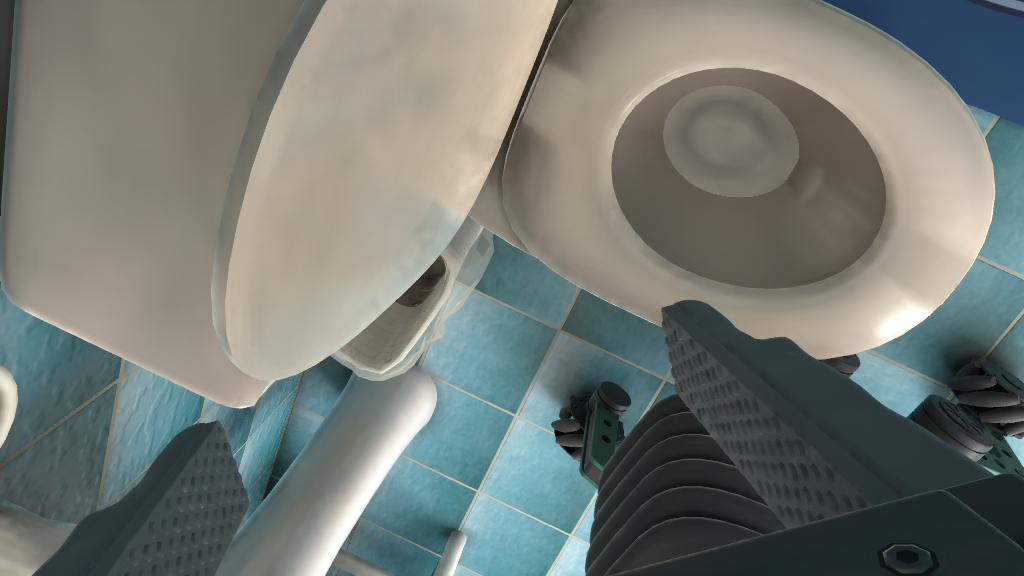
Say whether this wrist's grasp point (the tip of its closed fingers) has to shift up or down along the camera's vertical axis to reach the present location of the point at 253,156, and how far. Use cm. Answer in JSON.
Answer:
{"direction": "up", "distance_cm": 8.3}

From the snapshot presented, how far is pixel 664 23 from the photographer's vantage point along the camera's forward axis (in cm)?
66.9

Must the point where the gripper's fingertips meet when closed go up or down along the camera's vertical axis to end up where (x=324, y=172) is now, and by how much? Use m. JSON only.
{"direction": "up", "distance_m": 0.086}

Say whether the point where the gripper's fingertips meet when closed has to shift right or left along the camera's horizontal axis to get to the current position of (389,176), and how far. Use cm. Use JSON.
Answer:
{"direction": "left", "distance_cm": 6.1}

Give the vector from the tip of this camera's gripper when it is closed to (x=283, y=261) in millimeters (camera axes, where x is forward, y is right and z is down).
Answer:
(181, -99, -43)

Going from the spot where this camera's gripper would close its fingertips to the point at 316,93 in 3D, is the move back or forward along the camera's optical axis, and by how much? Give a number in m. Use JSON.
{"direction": "forward", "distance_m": 0.129}

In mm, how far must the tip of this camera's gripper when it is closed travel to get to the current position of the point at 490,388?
1162

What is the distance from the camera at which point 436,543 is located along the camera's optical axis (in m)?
1.51

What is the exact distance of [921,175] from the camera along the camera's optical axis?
0.67 metres

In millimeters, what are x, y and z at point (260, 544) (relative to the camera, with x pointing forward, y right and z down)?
(930, -319, 325)

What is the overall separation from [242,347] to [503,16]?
303mm

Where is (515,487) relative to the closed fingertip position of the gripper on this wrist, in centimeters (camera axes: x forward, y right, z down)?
(122.9, 2.1, 35.5)

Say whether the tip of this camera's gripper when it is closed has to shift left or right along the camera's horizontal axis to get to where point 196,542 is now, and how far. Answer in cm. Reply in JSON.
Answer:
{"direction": "left", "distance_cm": 5.0}

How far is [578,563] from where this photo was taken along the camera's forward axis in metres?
1.45

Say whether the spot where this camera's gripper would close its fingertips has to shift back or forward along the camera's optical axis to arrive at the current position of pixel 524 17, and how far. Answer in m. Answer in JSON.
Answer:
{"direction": "forward", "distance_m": 0.399}

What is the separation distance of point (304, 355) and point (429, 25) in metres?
0.21

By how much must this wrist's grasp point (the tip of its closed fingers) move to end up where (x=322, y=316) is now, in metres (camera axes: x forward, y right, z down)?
(0.279, -0.105, -0.012)

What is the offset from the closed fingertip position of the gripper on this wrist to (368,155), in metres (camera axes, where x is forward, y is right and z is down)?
(0.221, -0.065, -0.102)

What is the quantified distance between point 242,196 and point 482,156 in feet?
1.29

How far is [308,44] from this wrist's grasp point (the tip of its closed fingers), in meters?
0.18
